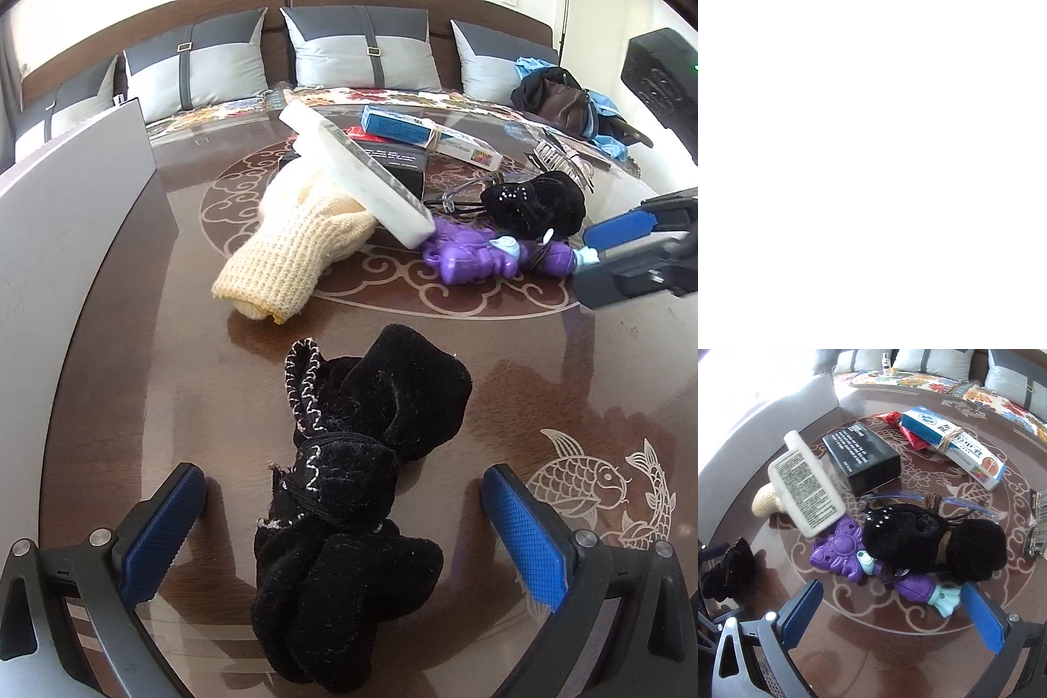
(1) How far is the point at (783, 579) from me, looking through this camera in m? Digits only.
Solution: 0.148
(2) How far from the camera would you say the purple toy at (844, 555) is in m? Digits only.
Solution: 0.129
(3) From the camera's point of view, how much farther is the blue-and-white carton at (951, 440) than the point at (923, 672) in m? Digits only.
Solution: 0.066
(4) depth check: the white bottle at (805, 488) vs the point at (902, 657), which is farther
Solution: white bottle at (805, 488)
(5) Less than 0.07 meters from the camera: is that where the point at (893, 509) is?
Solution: No
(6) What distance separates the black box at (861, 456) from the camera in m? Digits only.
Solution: 0.160
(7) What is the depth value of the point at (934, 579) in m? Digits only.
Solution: 0.127
